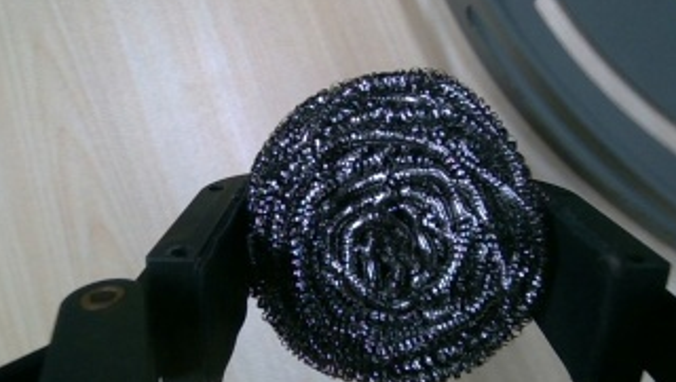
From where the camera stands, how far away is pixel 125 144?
0.19m

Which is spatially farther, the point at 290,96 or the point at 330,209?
the point at 290,96

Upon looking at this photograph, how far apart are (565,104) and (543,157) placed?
2.0 cm

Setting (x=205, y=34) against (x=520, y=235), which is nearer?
(x=520, y=235)

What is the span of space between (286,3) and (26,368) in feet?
0.51

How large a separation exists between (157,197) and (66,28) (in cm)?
8.5

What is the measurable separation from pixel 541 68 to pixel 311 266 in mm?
129

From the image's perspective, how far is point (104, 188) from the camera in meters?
0.19

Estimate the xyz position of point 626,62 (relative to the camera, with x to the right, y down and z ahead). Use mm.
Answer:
(101, -45, 159)

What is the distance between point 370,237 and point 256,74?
13.1 cm

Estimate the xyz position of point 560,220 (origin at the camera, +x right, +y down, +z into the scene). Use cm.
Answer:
(3.6, 0.5, 7.5)

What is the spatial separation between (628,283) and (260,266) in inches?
2.07

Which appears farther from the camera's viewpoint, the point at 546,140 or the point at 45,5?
the point at 45,5

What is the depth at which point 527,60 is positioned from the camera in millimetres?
159

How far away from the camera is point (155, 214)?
0.19 meters

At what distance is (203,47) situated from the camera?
185 mm

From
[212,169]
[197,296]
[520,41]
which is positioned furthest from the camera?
[212,169]

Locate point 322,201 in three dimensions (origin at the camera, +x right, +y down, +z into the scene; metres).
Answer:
(-0.002, 0.002, 0.069)

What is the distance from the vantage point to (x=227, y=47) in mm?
183

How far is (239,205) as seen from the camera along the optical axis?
8.2cm

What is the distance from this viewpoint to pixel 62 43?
0.20 meters

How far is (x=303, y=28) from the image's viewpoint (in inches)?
7.02

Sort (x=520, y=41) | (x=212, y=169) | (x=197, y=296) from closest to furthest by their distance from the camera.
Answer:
(x=197, y=296)
(x=520, y=41)
(x=212, y=169)
